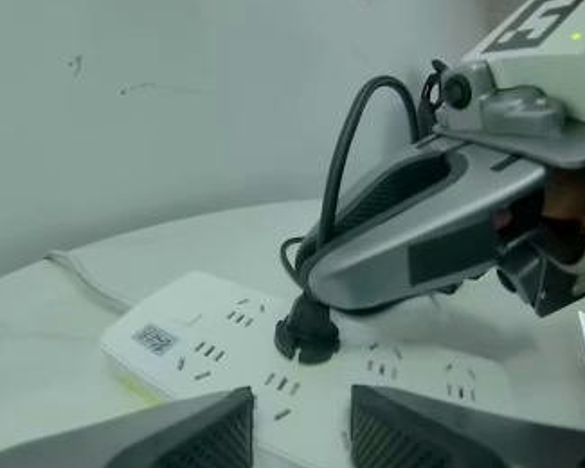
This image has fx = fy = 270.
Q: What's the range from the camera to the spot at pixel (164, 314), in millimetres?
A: 134 millimeters
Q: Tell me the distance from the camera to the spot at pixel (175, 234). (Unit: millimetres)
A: 333 millimeters
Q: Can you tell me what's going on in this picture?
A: A grey robotic gripper is holding a black plug with a cable over a white multi-socket unit, with another gripper's dark-tipped fingers at the bottom of the view.
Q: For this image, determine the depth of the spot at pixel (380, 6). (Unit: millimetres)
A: 608 millimeters
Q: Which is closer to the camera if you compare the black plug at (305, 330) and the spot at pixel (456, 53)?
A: the black plug at (305, 330)
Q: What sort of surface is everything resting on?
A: A white tabletop with a curved edge
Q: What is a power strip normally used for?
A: It lets several electrical devices draw power from one wall outlet.
